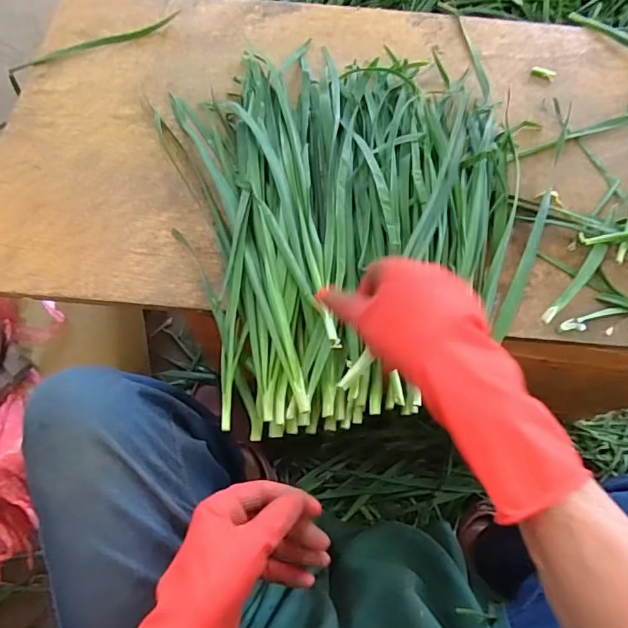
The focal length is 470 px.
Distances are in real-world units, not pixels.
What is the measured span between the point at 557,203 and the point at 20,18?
1.275 m

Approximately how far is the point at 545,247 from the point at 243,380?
0.337m

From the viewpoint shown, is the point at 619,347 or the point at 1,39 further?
the point at 1,39

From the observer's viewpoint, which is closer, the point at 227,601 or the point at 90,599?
the point at 227,601

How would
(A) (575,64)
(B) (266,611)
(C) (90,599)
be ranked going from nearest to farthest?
1. (C) (90,599)
2. (B) (266,611)
3. (A) (575,64)

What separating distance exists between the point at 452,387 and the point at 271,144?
329mm

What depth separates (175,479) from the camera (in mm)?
361

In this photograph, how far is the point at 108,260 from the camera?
0.450 metres

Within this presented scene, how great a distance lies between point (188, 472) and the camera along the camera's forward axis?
376 millimetres

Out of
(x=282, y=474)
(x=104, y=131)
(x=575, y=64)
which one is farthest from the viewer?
(x=282, y=474)

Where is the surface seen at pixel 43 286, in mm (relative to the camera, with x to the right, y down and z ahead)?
(-249, -26, 432)

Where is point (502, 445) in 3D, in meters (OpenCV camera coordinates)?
(0.098, 0.068, 0.243)

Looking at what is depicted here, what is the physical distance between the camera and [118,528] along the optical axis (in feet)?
1.057

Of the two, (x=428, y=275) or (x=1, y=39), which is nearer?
(x=428, y=275)

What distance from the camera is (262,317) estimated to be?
0.394 meters

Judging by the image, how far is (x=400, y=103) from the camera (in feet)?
1.710

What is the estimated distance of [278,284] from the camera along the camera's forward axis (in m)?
0.404

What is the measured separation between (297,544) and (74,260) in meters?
0.326

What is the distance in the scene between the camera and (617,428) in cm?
74.3

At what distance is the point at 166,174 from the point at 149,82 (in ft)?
0.470

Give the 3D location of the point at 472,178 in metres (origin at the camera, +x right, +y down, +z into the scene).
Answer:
(0.169, -0.144, 0.500)

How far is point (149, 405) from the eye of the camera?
372 millimetres

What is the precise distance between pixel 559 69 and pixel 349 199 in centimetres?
35.8
